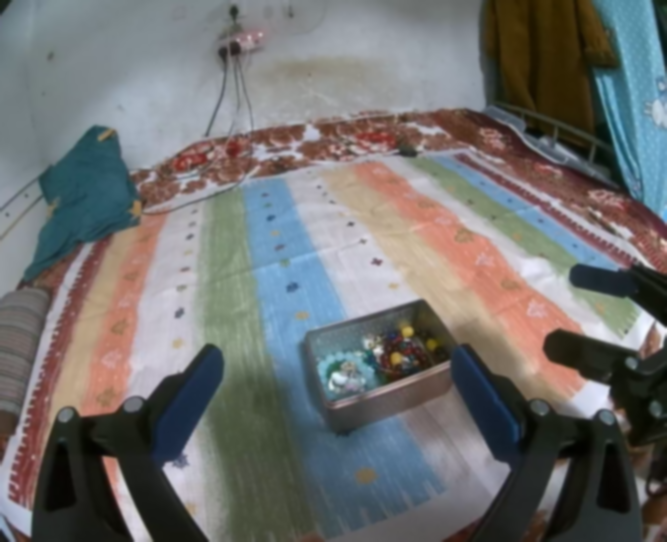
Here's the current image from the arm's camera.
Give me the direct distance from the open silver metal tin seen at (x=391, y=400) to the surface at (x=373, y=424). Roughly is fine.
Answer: 4 centimetres
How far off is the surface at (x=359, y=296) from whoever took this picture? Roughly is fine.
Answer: 41 centimetres
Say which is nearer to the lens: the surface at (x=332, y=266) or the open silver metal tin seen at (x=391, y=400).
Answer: the open silver metal tin seen at (x=391, y=400)
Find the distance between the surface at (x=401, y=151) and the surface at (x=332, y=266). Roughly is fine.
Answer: 63 centimetres
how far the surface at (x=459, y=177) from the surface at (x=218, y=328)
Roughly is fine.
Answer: 75 centimetres
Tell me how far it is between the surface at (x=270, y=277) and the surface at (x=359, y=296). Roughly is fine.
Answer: 15 centimetres
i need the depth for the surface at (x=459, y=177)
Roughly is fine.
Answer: 74 centimetres
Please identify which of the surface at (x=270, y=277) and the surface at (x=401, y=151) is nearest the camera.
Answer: the surface at (x=270, y=277)
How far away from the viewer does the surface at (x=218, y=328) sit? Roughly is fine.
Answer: 37 centimetres
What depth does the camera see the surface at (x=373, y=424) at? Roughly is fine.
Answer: 26 centimetres
